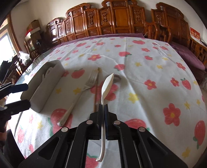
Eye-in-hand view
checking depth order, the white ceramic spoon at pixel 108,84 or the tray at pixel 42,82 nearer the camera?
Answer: white ceramic spoon
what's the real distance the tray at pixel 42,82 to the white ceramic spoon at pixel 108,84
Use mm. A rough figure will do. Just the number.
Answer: 196
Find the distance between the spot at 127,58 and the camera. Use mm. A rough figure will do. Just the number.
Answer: 272
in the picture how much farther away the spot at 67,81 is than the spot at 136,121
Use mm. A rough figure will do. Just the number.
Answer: 114
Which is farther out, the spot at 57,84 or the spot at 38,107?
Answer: spot at 57,84
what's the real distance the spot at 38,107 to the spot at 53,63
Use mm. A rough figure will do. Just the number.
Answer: 198
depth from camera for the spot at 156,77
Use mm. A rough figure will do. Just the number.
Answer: 192
